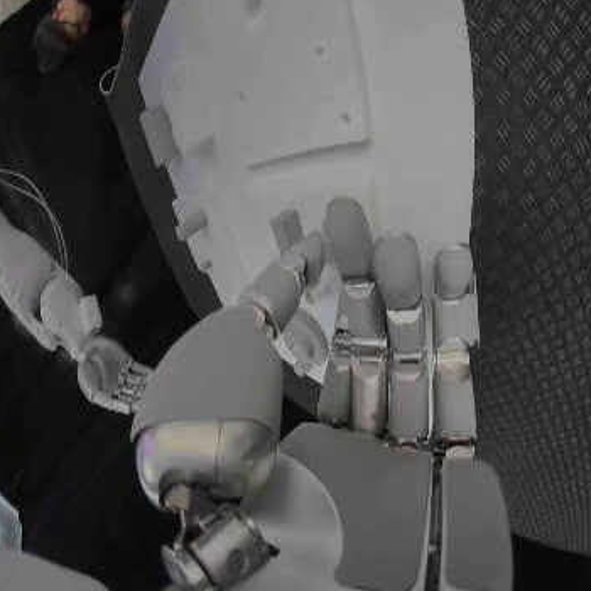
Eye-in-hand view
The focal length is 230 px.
Depth of the board at (394, 58) from the viewer (inches)?

3.0 in.

Which is at a greater distance from the camera, the spot at pixel (434, 132) or the spot at pixel (294, 377)?

The spot at pixel (294, 377).

how far away is the spot at pixel (424, 132) from the camera in this shot
Use inches.

3.4 in.

